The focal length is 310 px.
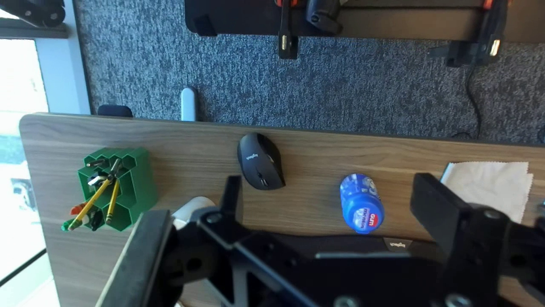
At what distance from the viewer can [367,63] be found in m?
1.14

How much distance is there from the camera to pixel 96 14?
122.9 cm

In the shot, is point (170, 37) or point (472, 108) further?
point (170, 37)

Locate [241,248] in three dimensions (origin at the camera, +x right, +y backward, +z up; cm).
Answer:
(-0.9, -9.1, -2.8)

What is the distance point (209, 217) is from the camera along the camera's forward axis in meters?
0.11

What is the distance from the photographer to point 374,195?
17.33 inches

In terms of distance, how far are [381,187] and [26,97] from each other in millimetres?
1581

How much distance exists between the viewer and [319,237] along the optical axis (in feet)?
1.81

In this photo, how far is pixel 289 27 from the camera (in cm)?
42.1

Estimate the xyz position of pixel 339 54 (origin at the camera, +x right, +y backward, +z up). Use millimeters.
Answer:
(250, -1144, 362)

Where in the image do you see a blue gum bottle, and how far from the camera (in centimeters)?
(361, 204), 42.2 centimeters

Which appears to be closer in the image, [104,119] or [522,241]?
[522,241]

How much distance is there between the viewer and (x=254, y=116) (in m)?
1.27

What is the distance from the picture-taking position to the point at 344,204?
1.483 feet

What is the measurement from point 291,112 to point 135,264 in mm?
1170

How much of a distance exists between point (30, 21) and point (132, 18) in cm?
96.4

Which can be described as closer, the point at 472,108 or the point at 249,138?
the point at 249,138

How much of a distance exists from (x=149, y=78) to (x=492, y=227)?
4.431 feet
